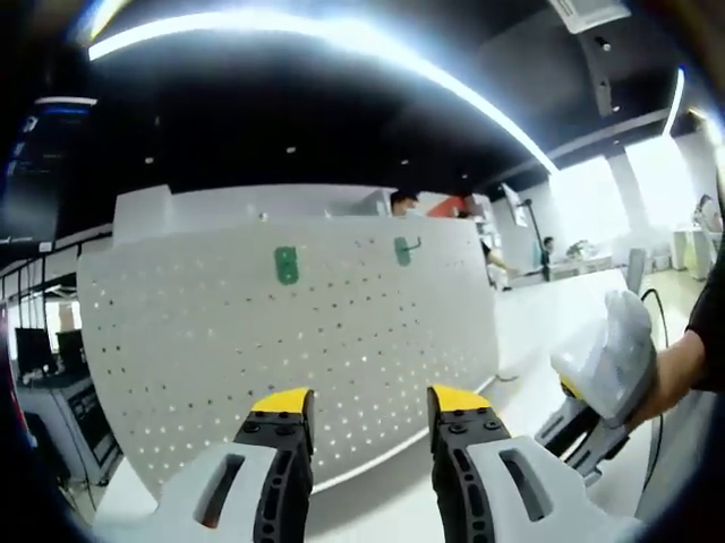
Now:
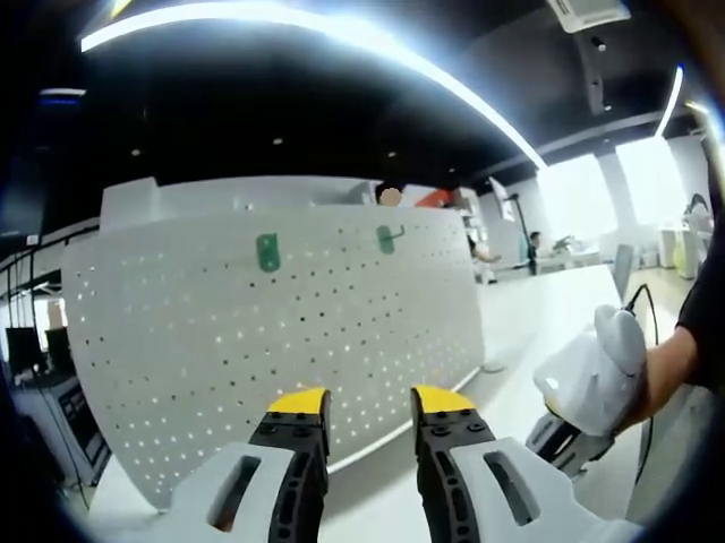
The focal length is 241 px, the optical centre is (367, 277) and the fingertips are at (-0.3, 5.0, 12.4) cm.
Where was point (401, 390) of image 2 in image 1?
[417, 400]
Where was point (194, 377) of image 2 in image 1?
[211, 386]
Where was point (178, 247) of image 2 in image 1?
[195, 259]
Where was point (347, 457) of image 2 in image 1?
[361, 465]
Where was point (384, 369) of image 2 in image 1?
[400, 379]
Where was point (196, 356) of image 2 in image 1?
[214, 366]
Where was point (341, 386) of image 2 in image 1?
[358, 395]
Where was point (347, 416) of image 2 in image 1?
[363, 425]
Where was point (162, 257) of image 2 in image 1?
[179, 268]
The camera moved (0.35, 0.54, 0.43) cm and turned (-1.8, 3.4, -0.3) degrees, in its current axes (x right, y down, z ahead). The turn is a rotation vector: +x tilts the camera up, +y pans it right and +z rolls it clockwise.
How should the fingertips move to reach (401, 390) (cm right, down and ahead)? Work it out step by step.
Same point in image 1: (417, 400)
Lens distortion: too large to triangulate
Estimated depth ≈ 35.2 cm
Right of the camera ≈ 5.5 cm
Down from the camera ≈ 18.2 cm
From the fingertips = (right, down, depth) - fingertips = (5.5, 18.2, 35.2) - (-0.3, 5.0, 12.4) = (5.8, 13.2, 22.8) cm
Between the fingers? no
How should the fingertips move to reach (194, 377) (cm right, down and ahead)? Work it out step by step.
Same point in image 1: (211, 386)
Lens distortion: too large to triangulate
Estimated depth ≈ 19.4 cm
Right of the camera ≈ -18.7 cm
Down from the camera ≈ 10.8 cm
From the fingertips = (right, down, depth) - fingertips = (-18.7, 10.8, 19.4) - (-0.3, 5.0, 12.4) = (-18.4, 5.8, 7.0) cm
Between the fingers? no
